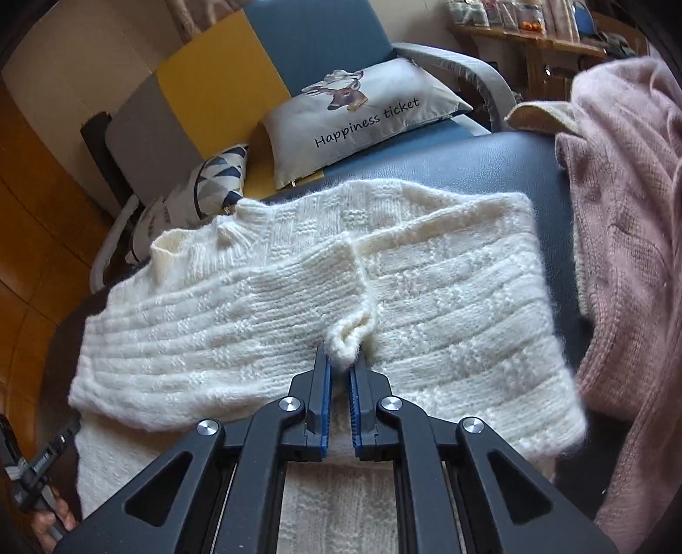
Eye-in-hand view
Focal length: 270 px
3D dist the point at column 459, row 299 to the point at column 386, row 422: 6.5 centimetres.
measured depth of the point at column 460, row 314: 10.7 centimetres.
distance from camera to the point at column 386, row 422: 7.3 centimetres.
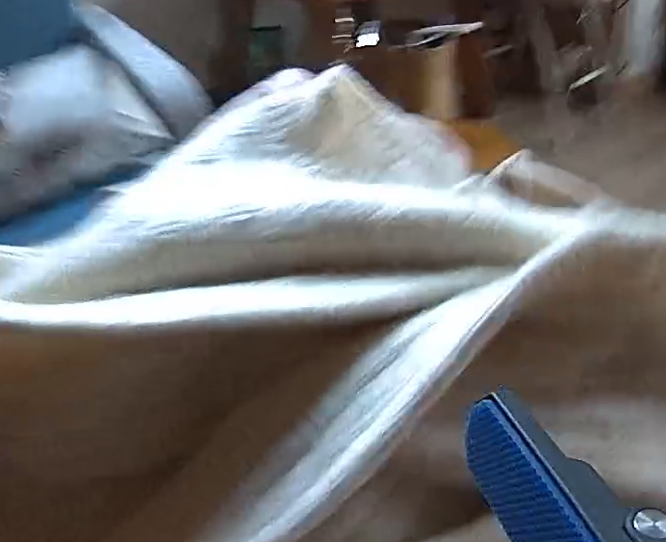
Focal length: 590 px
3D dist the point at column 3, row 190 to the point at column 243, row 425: 75.4 centimetres.
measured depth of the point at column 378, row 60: 114.9 centimetres.
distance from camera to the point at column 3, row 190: 79.0 centimetres.
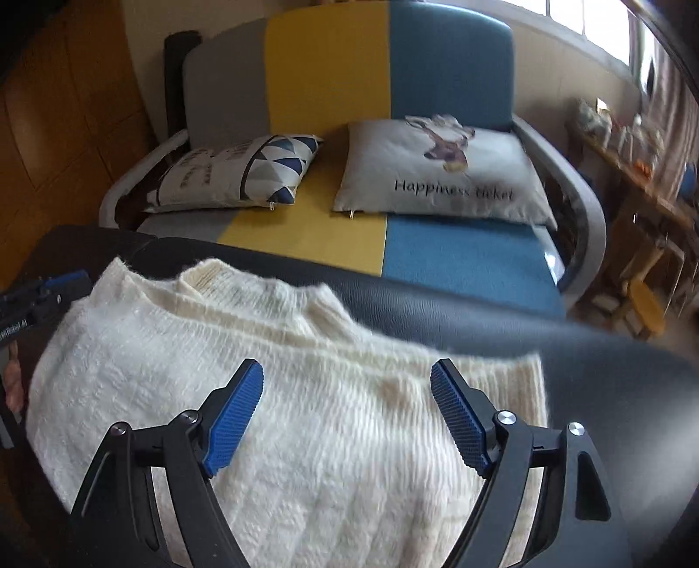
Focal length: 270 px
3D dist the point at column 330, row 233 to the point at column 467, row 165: 34.6 centimetres.
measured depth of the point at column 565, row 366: 15.3 centimetres.
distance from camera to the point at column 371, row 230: 54.8 centimetres.
